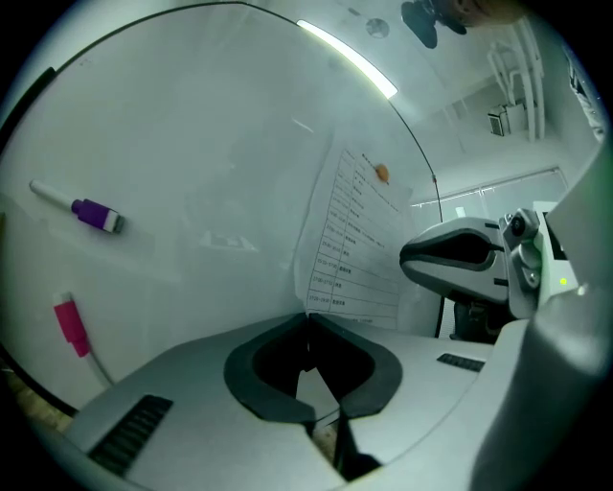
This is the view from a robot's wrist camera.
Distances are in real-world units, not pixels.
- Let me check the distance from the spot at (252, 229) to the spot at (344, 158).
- roughly 148 millimeters
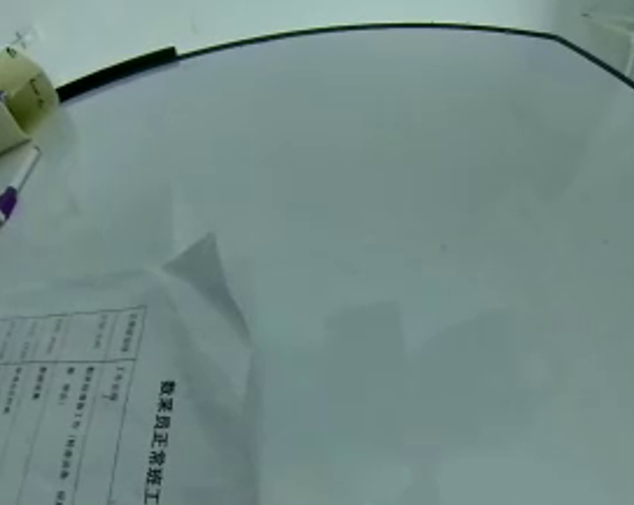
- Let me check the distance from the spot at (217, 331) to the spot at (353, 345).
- roughly 57 millimeters
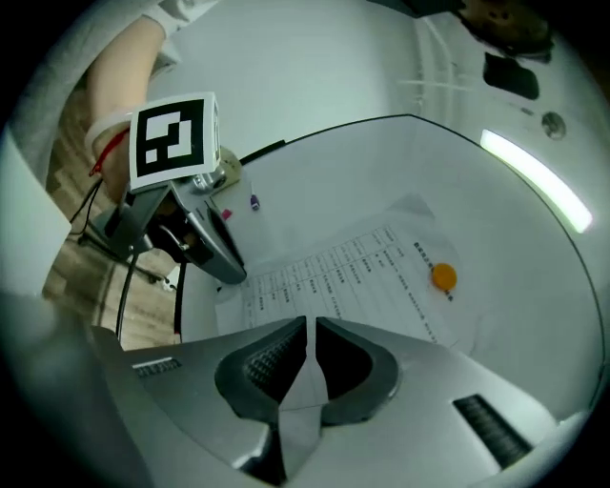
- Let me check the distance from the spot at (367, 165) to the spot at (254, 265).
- roughly 280 millimeters
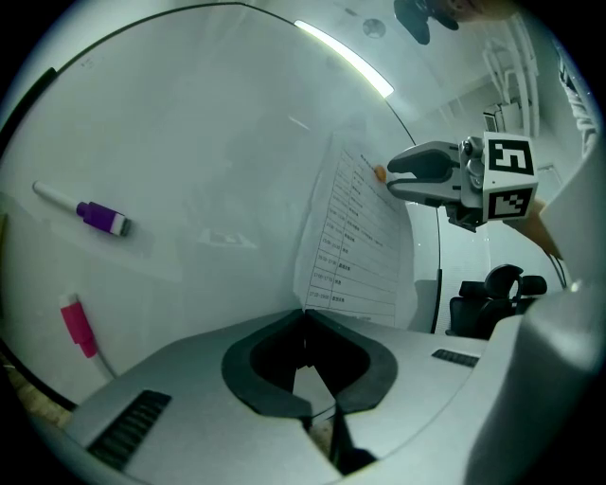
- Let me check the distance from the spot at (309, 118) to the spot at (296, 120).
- roughly 23 millimeters
